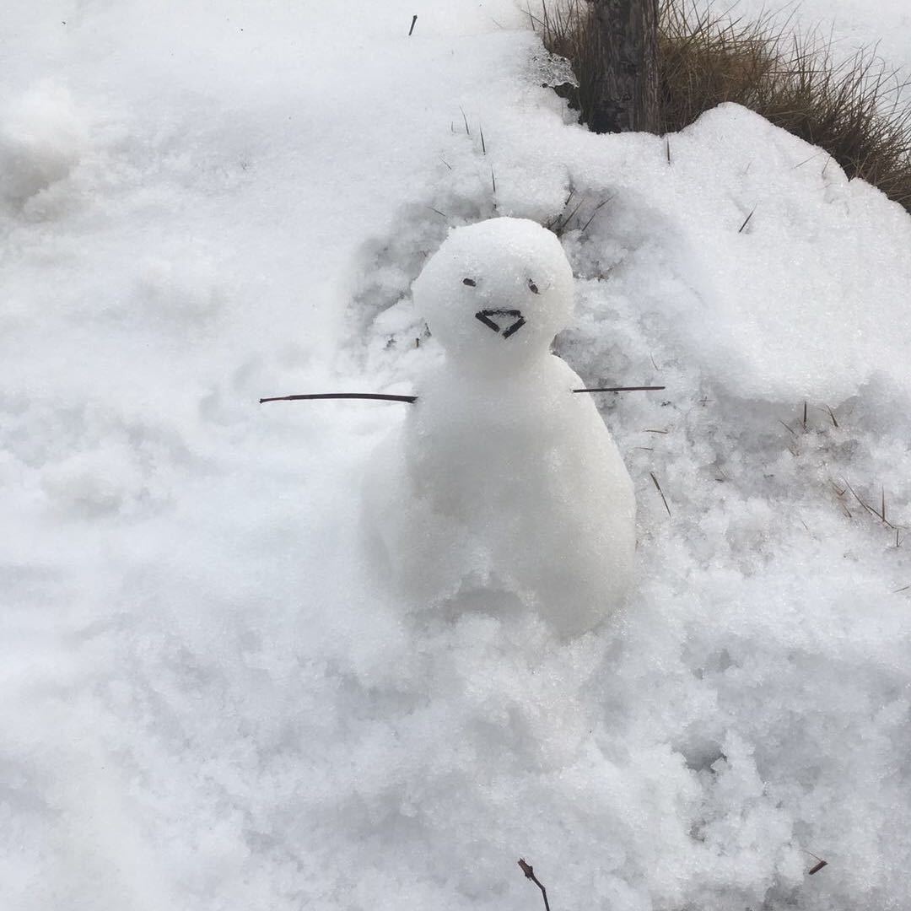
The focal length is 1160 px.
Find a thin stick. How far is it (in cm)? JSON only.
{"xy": [342, 396], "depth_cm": 76.1}
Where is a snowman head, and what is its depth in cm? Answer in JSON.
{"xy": [497, 293], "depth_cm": 69.3}
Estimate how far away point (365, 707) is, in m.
0.861
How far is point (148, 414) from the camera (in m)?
0.972
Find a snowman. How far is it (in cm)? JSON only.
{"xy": [503, 447], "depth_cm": 74.6}
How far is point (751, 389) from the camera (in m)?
0.952
